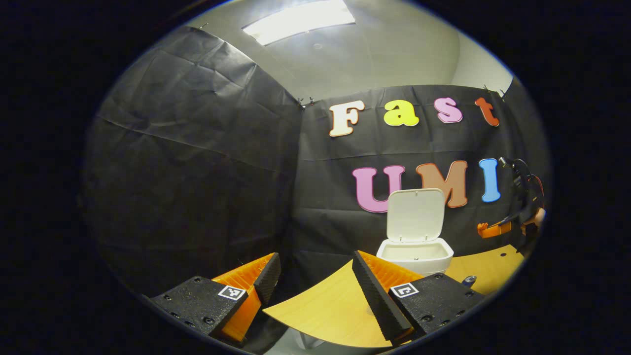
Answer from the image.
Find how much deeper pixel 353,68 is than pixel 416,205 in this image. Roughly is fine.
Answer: Just about 94 centimeters.
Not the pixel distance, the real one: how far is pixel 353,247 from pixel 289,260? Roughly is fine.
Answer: Around 46 centimeters.
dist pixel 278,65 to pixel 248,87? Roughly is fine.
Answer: It's about 136 centimeters.
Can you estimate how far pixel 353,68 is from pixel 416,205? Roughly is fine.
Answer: About 180 centimeters, straight-line.
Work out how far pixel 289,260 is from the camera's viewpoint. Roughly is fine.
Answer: Somewhere near 96 centimeters.
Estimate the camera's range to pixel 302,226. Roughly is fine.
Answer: 104 centimeters.
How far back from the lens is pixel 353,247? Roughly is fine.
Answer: Estimated at 88 centimeters.
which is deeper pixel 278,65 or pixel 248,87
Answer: Pixel 278,65 is the farther one.
